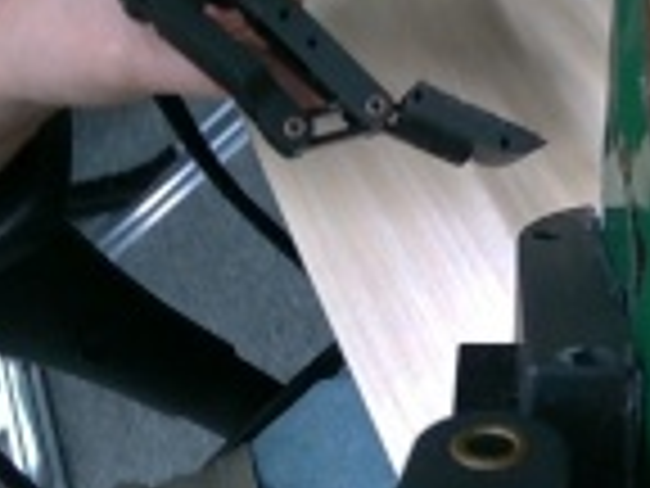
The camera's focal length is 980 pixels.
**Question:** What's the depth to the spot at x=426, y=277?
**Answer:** 0.326 metres or so.

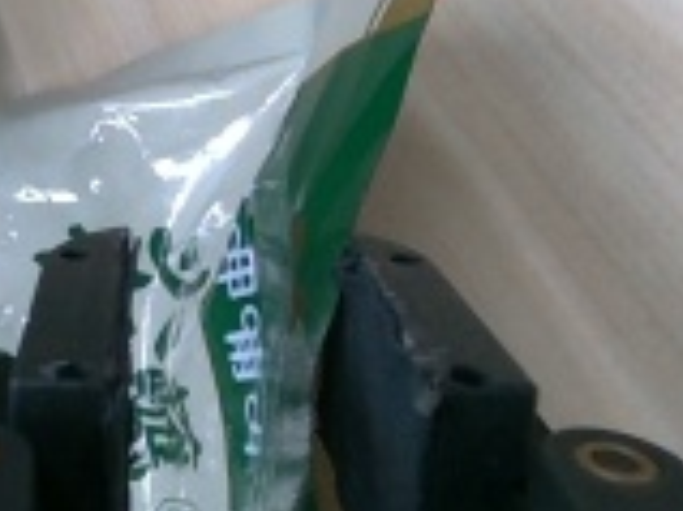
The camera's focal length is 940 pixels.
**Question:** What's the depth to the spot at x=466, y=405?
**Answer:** 0.077 metres or so.

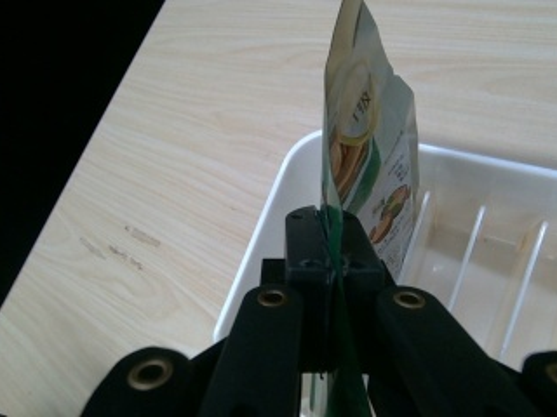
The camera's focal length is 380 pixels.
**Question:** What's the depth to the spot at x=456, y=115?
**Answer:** 0.256 metres or so.

